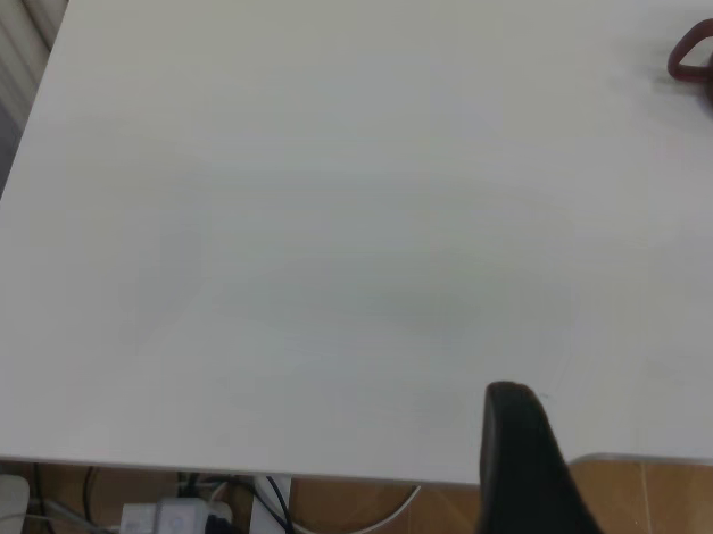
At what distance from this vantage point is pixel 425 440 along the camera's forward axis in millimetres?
457

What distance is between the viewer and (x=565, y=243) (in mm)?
518

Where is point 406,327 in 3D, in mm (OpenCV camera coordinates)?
(35, 43, 491)

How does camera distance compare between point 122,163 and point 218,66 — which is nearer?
point 122,163

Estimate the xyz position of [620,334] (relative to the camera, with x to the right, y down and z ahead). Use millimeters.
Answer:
(184, 47, 486)

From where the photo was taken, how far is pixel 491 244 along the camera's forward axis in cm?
51.9

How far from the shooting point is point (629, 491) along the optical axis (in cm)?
111.3

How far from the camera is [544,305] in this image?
0.50 metres

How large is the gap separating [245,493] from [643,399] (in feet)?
2.70

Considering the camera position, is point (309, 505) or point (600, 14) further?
point (309, 505)

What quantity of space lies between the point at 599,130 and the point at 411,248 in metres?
0.19

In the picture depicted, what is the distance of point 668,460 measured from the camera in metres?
0.45

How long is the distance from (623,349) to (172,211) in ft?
1.13

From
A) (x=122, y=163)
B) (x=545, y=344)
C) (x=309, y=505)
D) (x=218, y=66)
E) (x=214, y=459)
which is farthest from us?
(x=309, y=505)

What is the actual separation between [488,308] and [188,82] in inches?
12.36

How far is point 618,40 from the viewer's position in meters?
0.60

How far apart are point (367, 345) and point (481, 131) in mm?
205

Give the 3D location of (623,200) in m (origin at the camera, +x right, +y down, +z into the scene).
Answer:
(0.204, -0.051, 0.533)

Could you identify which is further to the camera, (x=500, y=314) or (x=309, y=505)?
(x=309, y=505)

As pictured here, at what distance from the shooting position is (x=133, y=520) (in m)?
1.02

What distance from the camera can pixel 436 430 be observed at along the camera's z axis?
1.510ft

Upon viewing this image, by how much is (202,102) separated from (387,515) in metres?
0.79

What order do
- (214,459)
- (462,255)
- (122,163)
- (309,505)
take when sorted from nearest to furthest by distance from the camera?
(214,459) < (462,255) < (122,163) < (309,505)
